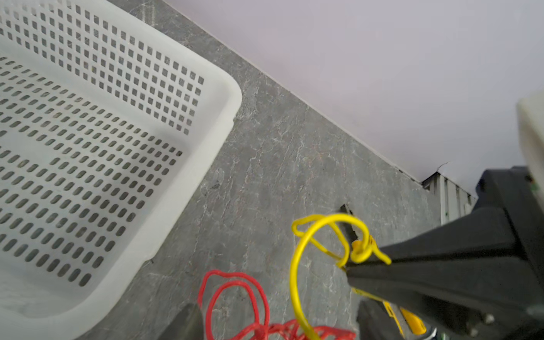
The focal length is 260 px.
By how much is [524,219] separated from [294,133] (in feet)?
1.15

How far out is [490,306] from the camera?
103mm

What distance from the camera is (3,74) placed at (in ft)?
1.00

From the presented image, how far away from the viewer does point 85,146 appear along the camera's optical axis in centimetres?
29.7

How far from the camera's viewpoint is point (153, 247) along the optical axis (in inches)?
6.79

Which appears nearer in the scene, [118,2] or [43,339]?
[43,339]

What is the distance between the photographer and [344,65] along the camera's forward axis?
0.50 metres

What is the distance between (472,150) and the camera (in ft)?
1.64

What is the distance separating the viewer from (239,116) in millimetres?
420

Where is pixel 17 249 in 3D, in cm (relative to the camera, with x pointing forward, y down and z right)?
(22.3, 6.3, -21.5)

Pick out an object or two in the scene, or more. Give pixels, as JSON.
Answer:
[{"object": "yellow cable", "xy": [295, 286]}]

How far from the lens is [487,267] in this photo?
0.362ft

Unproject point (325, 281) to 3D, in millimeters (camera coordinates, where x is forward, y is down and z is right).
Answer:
(320, 129, 66)

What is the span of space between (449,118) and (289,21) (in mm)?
345

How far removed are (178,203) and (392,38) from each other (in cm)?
43.8

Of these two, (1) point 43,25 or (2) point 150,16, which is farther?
(2) point 150,16

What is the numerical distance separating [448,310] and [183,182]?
18.0cm

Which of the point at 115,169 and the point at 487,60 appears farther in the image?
the point at 487,60
